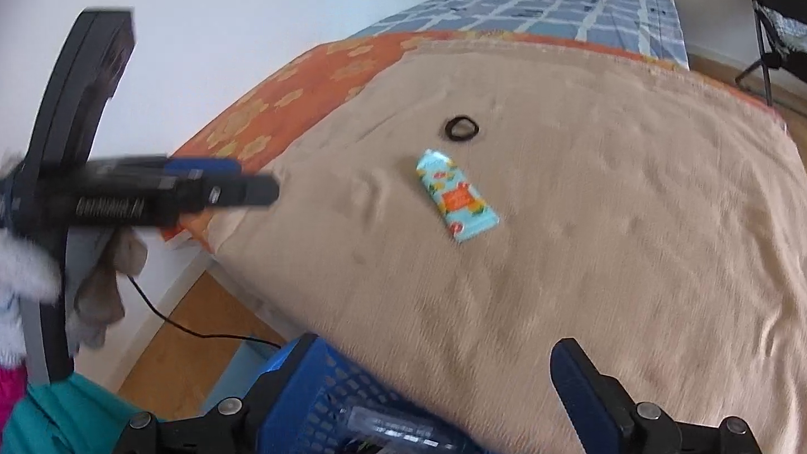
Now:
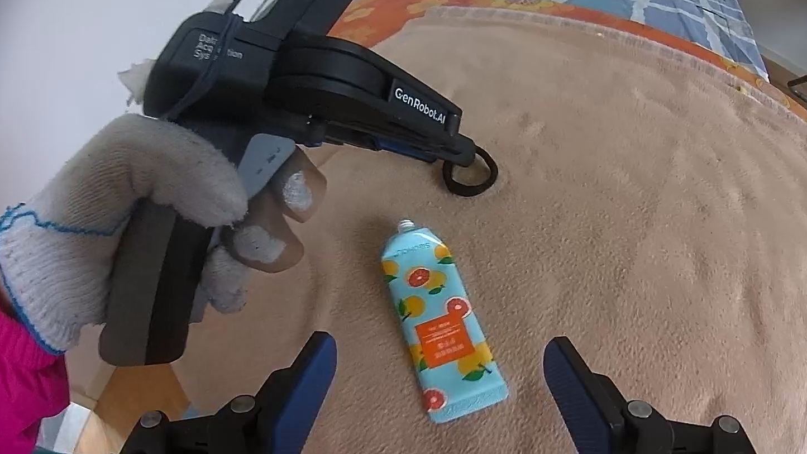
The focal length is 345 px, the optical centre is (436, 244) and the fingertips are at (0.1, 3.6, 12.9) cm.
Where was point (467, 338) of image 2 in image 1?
[471, 196]
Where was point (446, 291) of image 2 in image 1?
[456, 179]
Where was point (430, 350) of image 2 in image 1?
[451, 204]
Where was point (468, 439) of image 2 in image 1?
[480, 246]
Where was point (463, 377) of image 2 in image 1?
[472, 214]
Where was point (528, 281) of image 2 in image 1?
[503, 174]
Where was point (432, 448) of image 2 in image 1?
[458, 257]
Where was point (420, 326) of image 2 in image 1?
[444, 194]
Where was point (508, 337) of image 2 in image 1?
[495, 199]
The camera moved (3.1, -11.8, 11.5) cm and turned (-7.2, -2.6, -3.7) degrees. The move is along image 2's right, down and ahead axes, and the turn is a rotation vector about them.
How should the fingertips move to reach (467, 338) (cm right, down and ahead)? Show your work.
Match in image 1: (471, 196)
Lens distortion: small
Corrected for the turn = (471, 196) rotated by (7.2, 2.6, 3.7) degrees = (493, 153)
Parallax in y = 153 - 338 = -185 px
Pixels from centre = 153 - 244 = -91 px
Depth = (focal length * move down - pixels from centre * move ahead) / parallax = (345 * (-11.8) - (-91) * 11.5) / (-185) = (-4071 - (-1046.5)) / (-185) = -3024.5 / (-185) = 16.3 cm
Right of the camera ≈ 1.5 cm
Down from the camera ≈ 4.6 cm
From the fingertips = (right, down, depth) - fingertips = (1.5, 4.6, 16.3) - (0.1, 3.6, 12.9) = (1.4, 1.0, 3.4) cm
Between the fingers? no
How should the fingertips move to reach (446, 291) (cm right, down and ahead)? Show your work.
Match in image 1: (456, 179)
Lens distortion: small
Corrected for the turn = (456, 179) rotated by (7.2, 2.6, 3.7) degrees = (478, 134)
Parallax in y = 134 - 291 = -157 px
Pixels from centre = 134 - 244 = -110 px
Depth = (focal length * move down - pixels from centre * move ahead) / parallax = (345 * (-11.8) - (-110) * 11.5) / (-157) = (-4071 - (-1265)) / (-157) = -2806 / (-157) = 17.9 cm
Right of the camera = (x - centre x) * depth / focal length = (446 - 436) * 17.9 / 345 = 0.5 cm
Down from the camera = (y - centre y) * depth / focal length = (291 - 244) * 17.9 / 345 = 2.4 cm
From the fingertips = (right, down, depth) - fingertips = (0.5, 2.4, 17.9) - (0.1, 3.6, 12.9) = (0.4, -1.2, 5.0) cm
Between the fingers? no
